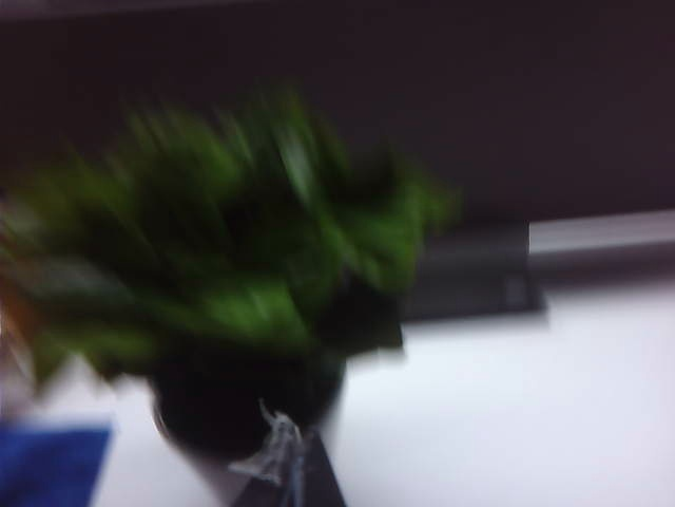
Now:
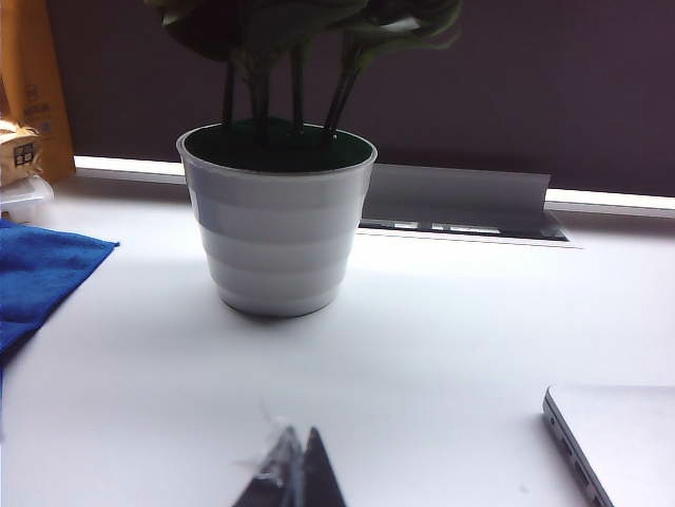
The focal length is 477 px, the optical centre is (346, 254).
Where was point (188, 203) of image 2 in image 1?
hidden
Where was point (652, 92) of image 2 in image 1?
[633, 137]
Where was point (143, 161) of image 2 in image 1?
hidden
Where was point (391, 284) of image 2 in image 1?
[378, 432]
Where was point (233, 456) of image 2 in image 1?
out of view
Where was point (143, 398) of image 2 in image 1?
out of view
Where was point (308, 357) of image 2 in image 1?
out of view
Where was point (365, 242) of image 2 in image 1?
hidden
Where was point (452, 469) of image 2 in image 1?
out of view
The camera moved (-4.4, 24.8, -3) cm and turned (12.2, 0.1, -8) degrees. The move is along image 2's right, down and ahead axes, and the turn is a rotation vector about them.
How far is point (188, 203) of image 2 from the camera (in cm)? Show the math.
Match in image 1: hidden, so can't triangulate
Depth by eye ≈ 60.7 cm
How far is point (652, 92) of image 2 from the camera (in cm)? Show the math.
Match in image 1: (633, 137)
Lens distortion: small
Corrected for the turn = (633, 137) rotated by (-12.2, -0.1, 8) degrees = (632, 280)
Shift in y = 280 - 92 = 188 px
Pixels from centre = 280 - 254 = 26 px
Depth = (focal length * move down - pixels from centre * move ahead) / shift = (477 * 24.8 - 26 * (-3)) / 188 = (11829.6 - (-78)) / 188 = 11907.6 / 188 = 63.3 cm
